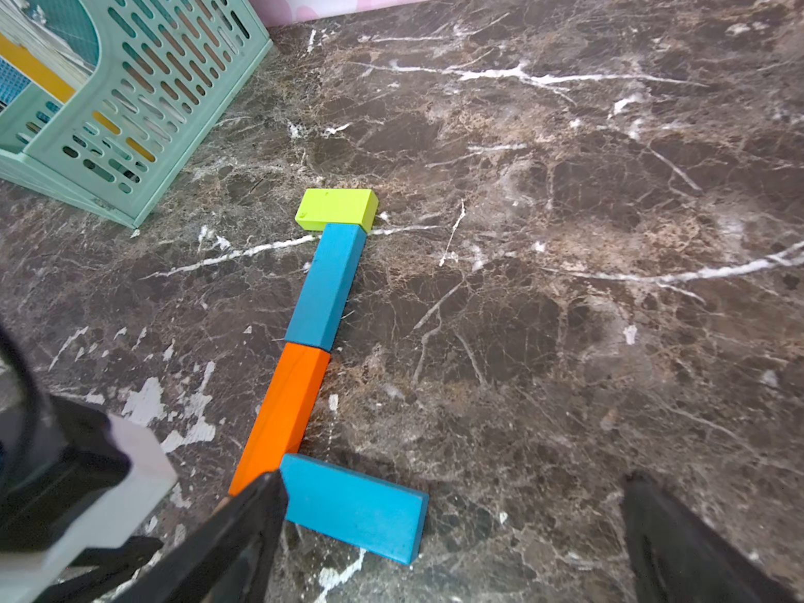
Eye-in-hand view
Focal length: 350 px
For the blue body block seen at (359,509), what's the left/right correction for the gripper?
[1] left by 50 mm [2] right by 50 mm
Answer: 1
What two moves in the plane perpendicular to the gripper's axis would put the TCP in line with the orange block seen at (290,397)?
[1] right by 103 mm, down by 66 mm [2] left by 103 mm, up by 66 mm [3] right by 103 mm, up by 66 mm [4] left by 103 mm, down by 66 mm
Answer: 4
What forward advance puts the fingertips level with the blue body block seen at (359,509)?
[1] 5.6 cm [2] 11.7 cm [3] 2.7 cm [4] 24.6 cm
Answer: 1
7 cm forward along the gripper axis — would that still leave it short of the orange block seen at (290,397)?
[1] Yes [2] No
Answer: 1
